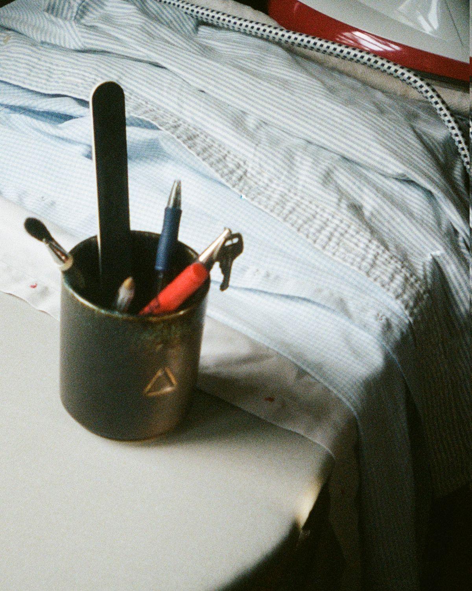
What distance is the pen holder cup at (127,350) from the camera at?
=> 0.482 m.
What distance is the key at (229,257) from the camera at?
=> 0.521 m.
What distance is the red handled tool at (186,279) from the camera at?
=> 0.488 m.
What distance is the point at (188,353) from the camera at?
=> 0.502 m.
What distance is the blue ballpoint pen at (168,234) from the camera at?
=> 0.512 m.
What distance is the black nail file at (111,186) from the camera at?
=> 0.485 m.
